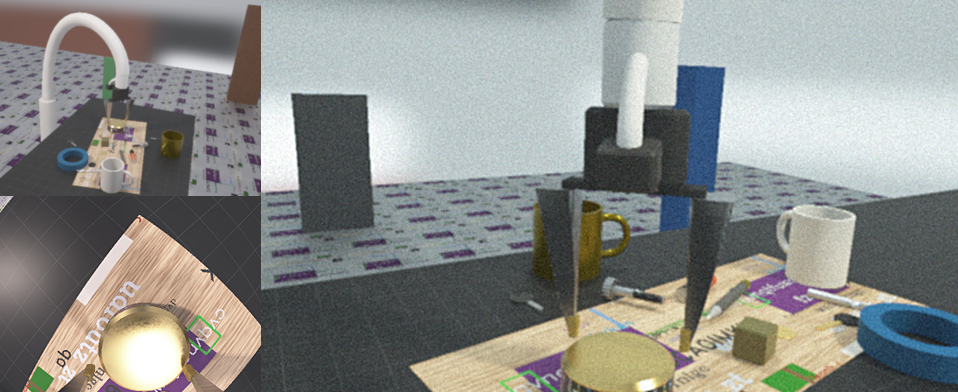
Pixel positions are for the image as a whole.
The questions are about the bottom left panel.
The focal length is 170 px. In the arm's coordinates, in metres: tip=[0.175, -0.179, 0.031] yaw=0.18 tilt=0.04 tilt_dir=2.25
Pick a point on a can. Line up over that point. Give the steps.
Can: pixel (143, 347)
Spot straight below the gripper: (139, 366)
Gap right in the picture ~ 0.003 m
Gap up in the picture ~ 0.019 m
Picture right, in the arm's axes = (cos(yaw), sin(yaw)) = (cos(0.18), sin(0.18)) = (0.984, 0.179)
Picture up, in the arm's axes = (-sin(yaw), cos(yaw)) = (-0.179, 0.984)
Move = gap right * picture right + gap up * picture up = 0.003 * (0.984, 0.179) + 0.019 * (-0.179, 0.984) = (0.000, 0.019) m
Target = tip + move = (0.175, -0.179) + (0.000, 0.019) = (0.175, -0.160) m
Distance to move = sqrt(0.000**2 + 0.019**2) = 0.019 m
Already lined up (within 0.02 m)? 0.019 < 0.02, so yes
